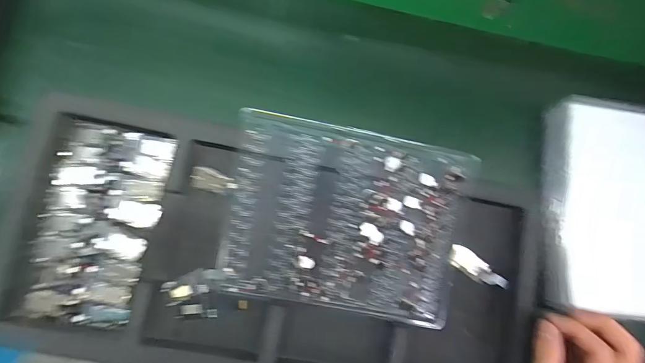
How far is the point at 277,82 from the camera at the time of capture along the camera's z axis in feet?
1.67

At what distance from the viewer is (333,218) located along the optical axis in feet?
1.07

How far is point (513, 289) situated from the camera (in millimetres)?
344

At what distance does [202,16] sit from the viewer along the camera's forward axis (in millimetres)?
451

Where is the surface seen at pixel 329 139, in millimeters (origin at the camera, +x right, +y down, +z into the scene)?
(6, -39, 319)

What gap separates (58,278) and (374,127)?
0.42 meters

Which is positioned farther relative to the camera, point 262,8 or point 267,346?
point 262,8

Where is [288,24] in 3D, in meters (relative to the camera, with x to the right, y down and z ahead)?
(-0.047, -0.213, 0.474)

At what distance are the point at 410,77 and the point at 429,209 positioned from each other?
24.1 cm

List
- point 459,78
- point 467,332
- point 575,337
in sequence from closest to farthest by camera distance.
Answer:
point 575,337 → point 467,332 → point 459,78

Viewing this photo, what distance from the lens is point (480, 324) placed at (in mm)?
348

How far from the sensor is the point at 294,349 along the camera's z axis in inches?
12.38

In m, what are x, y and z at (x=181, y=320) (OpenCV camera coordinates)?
(-0.127, 0.125, 0.315)

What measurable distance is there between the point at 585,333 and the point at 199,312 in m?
0.34

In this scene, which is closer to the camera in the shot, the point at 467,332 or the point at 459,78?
the point at 467,332

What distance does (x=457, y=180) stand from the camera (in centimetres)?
32.8

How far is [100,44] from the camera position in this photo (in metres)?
0.41

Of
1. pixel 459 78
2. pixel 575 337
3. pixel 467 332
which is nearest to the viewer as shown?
pixel 575 337

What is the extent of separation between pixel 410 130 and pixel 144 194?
0.35 m

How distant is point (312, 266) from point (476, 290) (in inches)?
6.63

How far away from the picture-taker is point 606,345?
0.29 meters

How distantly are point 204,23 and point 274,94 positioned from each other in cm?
12.8
